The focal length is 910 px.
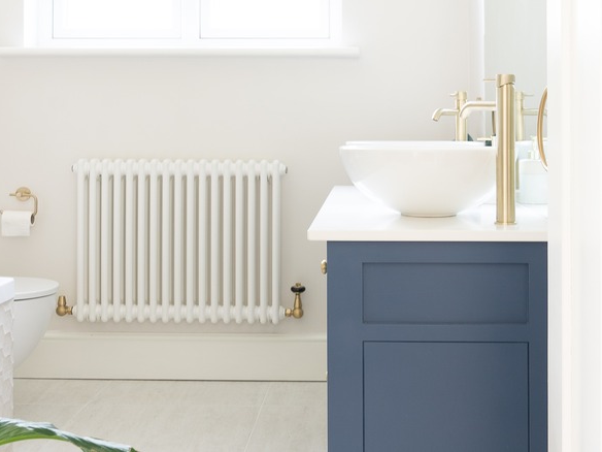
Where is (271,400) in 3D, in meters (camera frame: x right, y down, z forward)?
(-0.10, 0.59, 3.06)

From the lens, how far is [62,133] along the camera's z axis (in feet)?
10.8

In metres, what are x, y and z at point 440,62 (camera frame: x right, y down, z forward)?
(0.50, -0.58, 3.25)

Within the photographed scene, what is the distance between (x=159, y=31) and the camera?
135 inches

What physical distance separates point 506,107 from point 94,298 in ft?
6.44

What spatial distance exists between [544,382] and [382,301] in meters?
0.31

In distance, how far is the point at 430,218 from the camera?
184 centimetres

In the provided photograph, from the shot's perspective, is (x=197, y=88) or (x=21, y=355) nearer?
(x=21, y=355)

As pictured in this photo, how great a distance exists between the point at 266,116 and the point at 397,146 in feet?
3.97

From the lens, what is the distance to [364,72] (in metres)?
3.26

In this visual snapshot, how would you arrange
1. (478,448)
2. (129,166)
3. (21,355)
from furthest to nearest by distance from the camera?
(129,166) → (21,355) → (478,448)

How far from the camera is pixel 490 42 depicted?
2.76 m

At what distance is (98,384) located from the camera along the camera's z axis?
3.26 m

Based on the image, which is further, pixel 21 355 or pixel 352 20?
pixel 352 20

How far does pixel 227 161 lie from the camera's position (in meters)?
3.20

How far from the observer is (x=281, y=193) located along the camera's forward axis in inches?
130

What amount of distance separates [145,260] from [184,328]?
0.29 metres

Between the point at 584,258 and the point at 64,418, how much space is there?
87.0 inches

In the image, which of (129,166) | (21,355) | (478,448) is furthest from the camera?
(129,166)

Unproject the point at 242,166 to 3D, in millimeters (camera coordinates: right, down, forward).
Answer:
(-205, -209, 3201)

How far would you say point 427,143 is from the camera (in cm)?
240

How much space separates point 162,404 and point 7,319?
1.11 metres
